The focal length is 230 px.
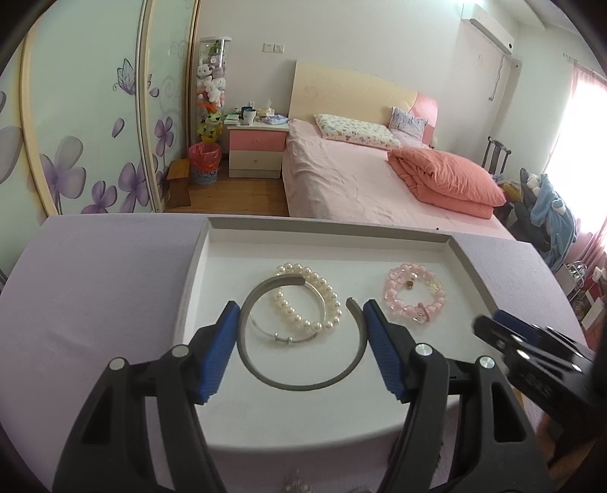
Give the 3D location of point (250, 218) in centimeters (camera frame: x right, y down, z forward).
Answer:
(-5.4, -3.0, 23.9)

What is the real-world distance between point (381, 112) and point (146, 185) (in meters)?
1.998

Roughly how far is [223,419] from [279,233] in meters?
0.189

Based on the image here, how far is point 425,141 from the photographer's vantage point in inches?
77.72

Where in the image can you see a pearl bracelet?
[307,298]

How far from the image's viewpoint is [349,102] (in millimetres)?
1725

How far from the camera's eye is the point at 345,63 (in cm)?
151.8

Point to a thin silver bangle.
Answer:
[274,336]

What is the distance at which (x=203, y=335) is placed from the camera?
0.082 m

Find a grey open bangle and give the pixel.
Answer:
[300, 385]

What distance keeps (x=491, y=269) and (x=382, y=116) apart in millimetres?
2018

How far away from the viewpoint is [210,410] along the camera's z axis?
12.7cm

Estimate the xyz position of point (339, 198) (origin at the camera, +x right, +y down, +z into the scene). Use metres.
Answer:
(0.156, -0.209, 0.965)

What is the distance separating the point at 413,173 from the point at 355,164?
13.85 inches

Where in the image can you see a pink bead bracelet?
(415, 300)

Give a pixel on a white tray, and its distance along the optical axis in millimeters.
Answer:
(213, 262), 226 millimeters

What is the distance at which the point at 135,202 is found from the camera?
1.028m

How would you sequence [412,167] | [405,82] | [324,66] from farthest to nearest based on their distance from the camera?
1. [405,82]
2. [324,66]
3. [412,167]

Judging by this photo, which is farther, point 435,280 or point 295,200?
point 295,200

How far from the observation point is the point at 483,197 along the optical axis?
1052 mm

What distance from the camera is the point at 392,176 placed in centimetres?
128.7

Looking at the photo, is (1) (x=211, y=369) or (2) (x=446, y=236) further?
(2) (x=446, y=236)
